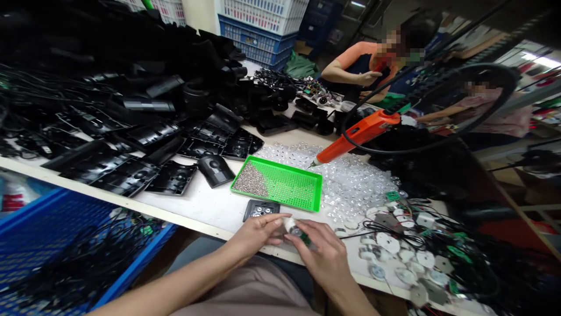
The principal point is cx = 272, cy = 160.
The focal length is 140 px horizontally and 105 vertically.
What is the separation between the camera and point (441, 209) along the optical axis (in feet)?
1.737

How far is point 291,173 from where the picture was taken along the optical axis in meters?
0.452

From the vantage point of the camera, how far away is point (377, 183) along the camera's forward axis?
465 mm

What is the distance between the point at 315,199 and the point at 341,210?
9.3 cm

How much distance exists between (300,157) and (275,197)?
19.6 centimetres

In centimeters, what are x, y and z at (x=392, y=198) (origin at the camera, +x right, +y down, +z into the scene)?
(37.4, 15.8, 43.4)

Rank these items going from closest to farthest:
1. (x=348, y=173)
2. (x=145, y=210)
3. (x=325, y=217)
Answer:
1. (x=145, y=210)
2. (x=325, y=217)
3. (x=348, y=173)

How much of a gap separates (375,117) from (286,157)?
0.320 m

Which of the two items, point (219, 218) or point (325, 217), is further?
point (325, 217)

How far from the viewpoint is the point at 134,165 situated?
350 mm

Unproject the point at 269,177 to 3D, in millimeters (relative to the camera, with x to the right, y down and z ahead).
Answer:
(-8, 72, 422)

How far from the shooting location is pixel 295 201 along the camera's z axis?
1.290ft

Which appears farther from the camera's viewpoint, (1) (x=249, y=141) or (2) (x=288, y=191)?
(1) (x=249, y=141)

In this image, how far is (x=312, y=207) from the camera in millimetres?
396

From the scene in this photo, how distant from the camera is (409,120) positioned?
84.1 cm

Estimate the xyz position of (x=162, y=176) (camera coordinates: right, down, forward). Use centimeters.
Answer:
(-27.0, 5.3, 34.2)

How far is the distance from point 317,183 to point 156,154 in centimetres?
45.9

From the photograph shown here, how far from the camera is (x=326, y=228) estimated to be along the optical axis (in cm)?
25.3

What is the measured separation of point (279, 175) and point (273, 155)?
9.3 cm

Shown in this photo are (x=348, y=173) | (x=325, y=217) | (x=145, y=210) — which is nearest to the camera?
(x=145, y=210)

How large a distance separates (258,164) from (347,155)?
14.94 inches

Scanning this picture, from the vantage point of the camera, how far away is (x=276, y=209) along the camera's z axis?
350 mm

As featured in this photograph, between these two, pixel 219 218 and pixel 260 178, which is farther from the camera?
pixel 260 178
